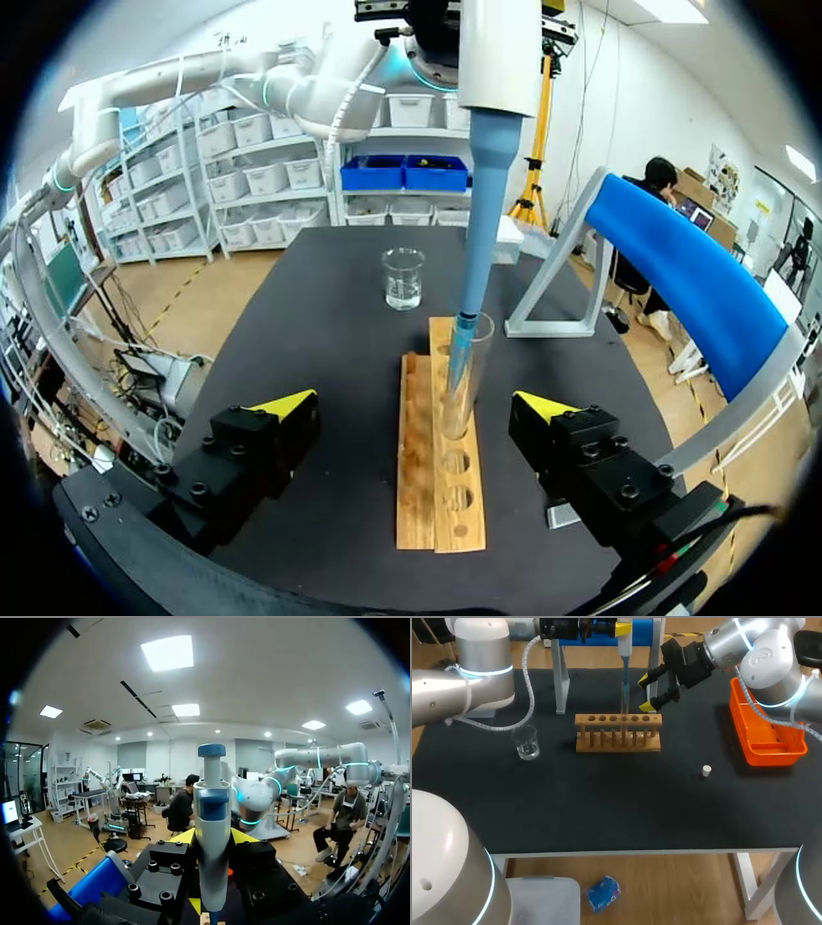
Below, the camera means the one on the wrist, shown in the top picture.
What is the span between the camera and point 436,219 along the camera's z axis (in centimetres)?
198.4

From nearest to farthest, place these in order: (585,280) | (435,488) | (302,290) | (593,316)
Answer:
(435,488)
(593,316)
(302,290)
(585,280)

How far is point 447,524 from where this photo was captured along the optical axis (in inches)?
5.50

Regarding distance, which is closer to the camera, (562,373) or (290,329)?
(562,373)

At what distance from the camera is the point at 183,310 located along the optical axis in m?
1.511

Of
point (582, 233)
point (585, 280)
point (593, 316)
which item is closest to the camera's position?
point (582, 233)

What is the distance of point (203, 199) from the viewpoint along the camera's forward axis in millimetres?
1861

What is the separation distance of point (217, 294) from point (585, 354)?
2.213m

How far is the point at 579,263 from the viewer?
212.5 centimetres

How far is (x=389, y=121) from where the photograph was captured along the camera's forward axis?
158.1 cm

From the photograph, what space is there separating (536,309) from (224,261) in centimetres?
251.9

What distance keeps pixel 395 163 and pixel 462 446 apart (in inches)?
84.01

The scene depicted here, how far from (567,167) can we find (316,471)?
8.805 feet

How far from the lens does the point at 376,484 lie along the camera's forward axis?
23.1cm

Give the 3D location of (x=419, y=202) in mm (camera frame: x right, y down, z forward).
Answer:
(21, -782, 2082)

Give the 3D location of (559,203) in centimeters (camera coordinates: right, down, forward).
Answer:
(136.0, -91.7, 221.6)

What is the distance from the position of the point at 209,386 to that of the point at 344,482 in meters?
0.248

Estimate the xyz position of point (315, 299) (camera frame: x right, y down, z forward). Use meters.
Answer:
(-0.181, 0.000, 0.461)

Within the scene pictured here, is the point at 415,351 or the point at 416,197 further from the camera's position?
the point at 416,197

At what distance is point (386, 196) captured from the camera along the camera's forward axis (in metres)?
2.048

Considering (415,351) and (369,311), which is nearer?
(415,351)

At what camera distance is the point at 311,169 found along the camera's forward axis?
1687 millimetres

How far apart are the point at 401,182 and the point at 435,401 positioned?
169.5 cm
